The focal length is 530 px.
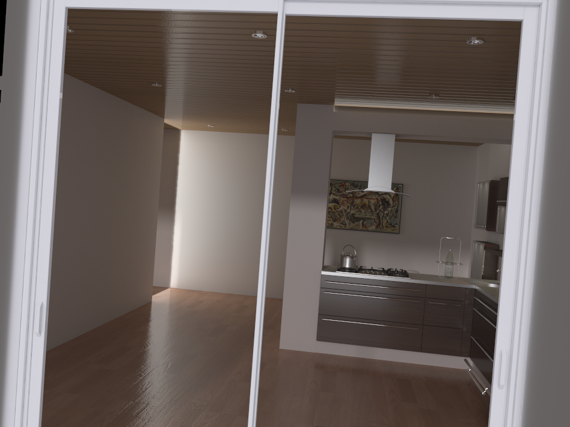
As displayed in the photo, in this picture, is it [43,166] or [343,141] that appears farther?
[343,141]

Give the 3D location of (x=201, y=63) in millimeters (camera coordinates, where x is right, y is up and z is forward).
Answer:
(-682, 1226, 4349)

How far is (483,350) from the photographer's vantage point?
4.91 metres

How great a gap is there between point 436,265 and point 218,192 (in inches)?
147

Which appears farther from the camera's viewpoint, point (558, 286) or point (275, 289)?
point (275, 289)

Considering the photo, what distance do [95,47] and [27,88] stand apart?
1.70 meters

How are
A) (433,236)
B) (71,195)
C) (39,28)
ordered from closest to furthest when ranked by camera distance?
(39,28)
(71,195)
(433,236)

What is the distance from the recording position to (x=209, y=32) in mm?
3482

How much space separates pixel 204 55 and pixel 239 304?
478 centimetres

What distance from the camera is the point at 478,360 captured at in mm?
5185

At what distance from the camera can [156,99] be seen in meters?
6.24

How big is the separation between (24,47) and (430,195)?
699cm

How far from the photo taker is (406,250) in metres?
8.57

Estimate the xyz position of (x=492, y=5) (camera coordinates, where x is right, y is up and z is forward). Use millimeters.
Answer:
(888, 895, 2298)

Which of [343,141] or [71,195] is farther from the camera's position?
[343,141]

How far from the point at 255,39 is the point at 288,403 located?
281cm

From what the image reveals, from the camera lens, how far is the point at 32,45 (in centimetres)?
251

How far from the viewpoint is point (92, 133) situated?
5709 millimetres

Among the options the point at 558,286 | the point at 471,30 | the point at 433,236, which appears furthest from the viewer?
the point at 433,236

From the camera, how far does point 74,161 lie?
5399 millimetres

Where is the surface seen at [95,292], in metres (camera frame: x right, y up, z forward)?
(-2.17, -0.91, 6.08)

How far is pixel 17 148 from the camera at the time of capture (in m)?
2.53

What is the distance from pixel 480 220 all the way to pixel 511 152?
452cm
